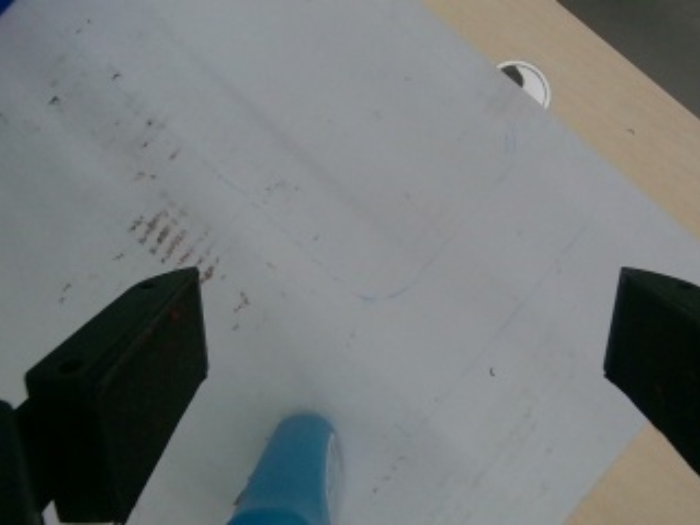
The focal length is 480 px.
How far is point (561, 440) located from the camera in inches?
13.61

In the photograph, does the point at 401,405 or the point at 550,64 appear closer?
the point at 401,405

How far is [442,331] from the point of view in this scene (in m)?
0.353

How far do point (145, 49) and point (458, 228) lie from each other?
0.918 ft

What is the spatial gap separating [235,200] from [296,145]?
0.205 ft

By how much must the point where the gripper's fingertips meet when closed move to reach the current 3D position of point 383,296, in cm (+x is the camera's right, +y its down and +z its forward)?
(1.4, 1.9, 24.3)

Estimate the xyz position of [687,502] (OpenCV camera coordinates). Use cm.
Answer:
(25.1, 17.8, 34.4)

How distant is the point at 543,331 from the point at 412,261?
0.111m

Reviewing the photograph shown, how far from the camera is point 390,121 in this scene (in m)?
0.367

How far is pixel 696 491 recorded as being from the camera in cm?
34.5

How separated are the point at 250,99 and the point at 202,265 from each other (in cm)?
13.3

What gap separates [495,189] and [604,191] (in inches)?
3.37

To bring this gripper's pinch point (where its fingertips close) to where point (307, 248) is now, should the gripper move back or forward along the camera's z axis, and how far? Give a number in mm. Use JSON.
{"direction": "forward", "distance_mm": 247}

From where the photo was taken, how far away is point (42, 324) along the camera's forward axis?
355 millimetres

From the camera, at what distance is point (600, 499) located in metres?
0.345

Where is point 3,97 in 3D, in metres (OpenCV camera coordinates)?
(-0.267, -0.128, 0.370)

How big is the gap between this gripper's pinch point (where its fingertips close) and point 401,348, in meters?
0.248

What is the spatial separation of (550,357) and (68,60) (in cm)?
43.4

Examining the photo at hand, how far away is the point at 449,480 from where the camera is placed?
34.4cm

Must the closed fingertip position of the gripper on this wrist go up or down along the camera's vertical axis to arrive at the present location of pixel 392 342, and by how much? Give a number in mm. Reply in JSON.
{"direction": "down", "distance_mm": 53}

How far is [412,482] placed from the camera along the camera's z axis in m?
0.344

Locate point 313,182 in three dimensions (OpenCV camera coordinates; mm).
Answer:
(-27, -61, 363)

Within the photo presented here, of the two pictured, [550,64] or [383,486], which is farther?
[550,64]

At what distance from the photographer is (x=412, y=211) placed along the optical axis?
14.21 inches
